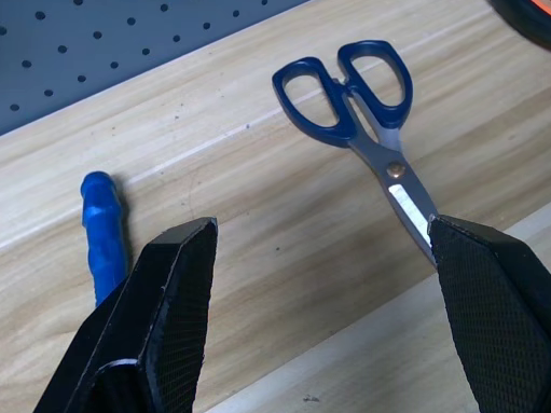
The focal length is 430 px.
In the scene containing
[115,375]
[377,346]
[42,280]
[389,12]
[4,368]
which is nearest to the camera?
[115,375]

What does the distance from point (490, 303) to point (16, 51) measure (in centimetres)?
29.9

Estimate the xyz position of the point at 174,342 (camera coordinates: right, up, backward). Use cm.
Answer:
(-1.7, -2.3, -7.2)

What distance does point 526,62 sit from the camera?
10.19 inches

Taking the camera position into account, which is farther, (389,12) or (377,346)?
(389,12)

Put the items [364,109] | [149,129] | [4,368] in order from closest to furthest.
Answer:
[4,368] < [364,109] < [149,129]

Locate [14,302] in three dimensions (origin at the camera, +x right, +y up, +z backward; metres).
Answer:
(-0.135, -0.050, -0.220)

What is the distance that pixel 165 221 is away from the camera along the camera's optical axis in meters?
0.232

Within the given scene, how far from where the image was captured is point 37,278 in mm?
226

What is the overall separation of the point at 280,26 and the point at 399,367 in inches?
10.07

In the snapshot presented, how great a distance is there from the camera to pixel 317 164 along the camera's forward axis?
0.239 metres

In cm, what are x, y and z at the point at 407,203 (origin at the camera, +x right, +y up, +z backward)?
(6.5, 0.2, -20.9)

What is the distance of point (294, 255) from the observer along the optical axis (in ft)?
0.686

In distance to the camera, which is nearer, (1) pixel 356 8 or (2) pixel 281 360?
(2) pixel 281 360

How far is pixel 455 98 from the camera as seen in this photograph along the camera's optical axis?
9.85 inches

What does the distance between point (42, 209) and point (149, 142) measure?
74 mm

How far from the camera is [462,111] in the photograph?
24.4 cm

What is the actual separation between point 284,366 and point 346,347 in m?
0.028

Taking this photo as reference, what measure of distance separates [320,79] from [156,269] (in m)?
0.221

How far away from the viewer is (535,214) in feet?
0.656

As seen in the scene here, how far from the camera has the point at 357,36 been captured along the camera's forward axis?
0.982 ft

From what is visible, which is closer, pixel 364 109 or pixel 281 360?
pixel 281 360

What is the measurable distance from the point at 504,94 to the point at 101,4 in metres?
0.255
